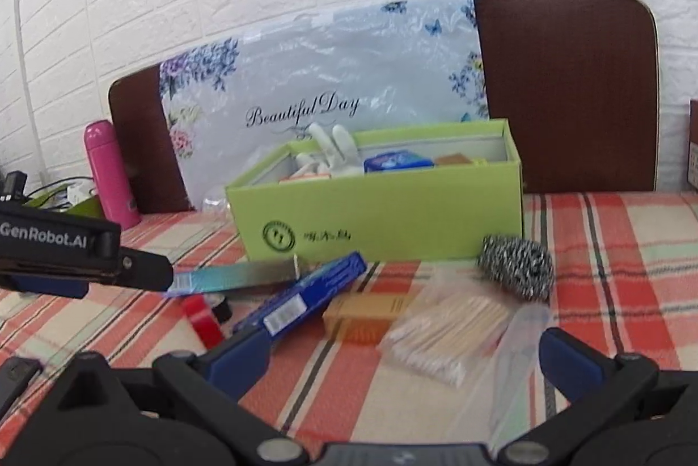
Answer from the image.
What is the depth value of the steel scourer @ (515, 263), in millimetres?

310 millimetres.

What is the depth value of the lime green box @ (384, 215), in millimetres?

369 millimetres.

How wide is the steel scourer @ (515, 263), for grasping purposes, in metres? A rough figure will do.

0.04 metres.

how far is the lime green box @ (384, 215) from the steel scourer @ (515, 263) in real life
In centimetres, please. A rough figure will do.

12 centimetres.

